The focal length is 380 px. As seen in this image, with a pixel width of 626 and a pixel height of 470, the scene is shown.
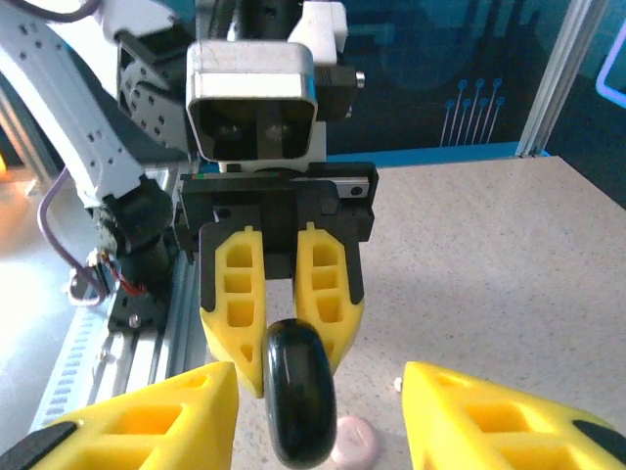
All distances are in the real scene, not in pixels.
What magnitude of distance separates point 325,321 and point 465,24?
0.730m

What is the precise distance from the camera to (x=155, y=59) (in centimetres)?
28.1

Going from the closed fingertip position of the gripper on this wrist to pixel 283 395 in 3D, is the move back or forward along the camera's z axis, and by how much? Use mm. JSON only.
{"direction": "forward", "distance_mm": 27}

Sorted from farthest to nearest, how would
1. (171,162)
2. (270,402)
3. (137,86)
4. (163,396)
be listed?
(171,162)
(137,86)
(270,402)
(163,396)

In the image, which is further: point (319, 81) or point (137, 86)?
point (137, 86)

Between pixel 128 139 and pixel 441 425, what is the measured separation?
797 mm

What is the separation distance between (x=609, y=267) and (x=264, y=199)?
597mm

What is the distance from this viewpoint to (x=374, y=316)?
491 mm

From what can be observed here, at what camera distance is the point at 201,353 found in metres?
0.455

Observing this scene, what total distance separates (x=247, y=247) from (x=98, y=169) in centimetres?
32.5

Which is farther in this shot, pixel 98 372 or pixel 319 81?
pixel 98 372

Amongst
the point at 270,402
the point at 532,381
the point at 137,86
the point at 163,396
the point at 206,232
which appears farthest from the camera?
the point at 532,381

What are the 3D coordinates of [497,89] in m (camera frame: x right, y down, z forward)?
(0.376, -0.307, 0.781)

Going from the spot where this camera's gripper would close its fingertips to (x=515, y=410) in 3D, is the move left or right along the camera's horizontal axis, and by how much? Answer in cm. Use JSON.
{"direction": "right", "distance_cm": 3.5}

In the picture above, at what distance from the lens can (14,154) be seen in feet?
2.439

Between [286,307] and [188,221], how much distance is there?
1.109ft

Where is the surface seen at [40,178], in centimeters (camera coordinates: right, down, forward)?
(-53.3, -11.7, 73.8)

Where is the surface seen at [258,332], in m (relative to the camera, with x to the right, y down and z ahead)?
(-0.021, 0.035, 0.144)

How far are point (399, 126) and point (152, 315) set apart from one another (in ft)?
1.976

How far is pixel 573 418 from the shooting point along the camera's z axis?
63 millimetres

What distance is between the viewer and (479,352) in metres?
0.450

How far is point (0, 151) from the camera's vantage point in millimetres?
733

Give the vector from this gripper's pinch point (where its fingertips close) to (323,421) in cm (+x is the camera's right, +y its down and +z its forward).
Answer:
(0.1, 2.2, 2.6)

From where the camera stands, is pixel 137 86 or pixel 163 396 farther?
pixel 137 86

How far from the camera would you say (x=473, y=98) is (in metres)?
0.787

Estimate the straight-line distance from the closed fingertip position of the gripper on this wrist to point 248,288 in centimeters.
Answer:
7.0

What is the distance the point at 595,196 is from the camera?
69.3 cm
